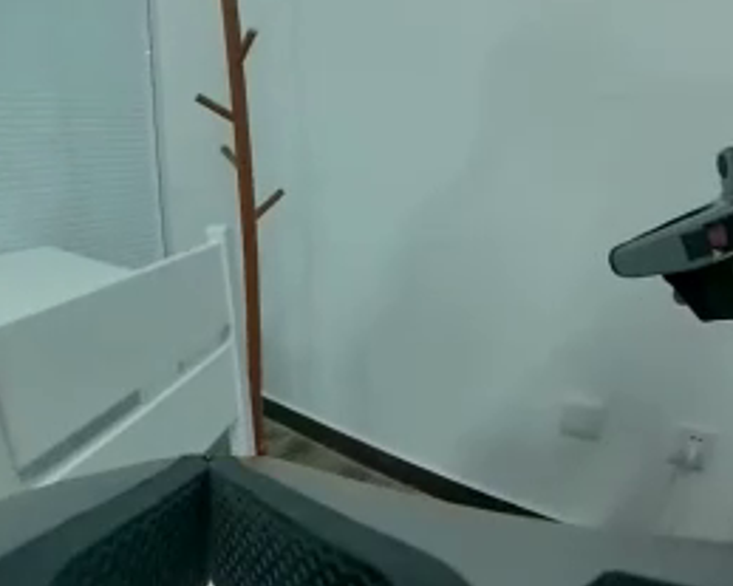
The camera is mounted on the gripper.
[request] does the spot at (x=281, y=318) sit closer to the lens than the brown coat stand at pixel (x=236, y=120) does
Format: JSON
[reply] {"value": false}
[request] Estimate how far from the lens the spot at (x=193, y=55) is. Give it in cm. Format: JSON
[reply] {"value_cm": 107.4}
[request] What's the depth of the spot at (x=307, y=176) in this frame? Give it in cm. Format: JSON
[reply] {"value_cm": 117.1}
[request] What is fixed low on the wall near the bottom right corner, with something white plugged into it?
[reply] A power outlet
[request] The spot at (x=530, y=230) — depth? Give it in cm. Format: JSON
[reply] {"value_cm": 94.6}
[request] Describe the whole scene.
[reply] This is the corner of a room with pale walls, where a brown coat stand with short pegs stands beside a white slatted piece of furniture. A dark skirting board runs along the bottom of the wall, and window blinds are visible at the left. A grey surface with a dark, textured, basket-like object is in the foreground, and part of a grey and black device shows at the right edge.
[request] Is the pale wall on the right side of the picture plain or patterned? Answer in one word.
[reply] Plain
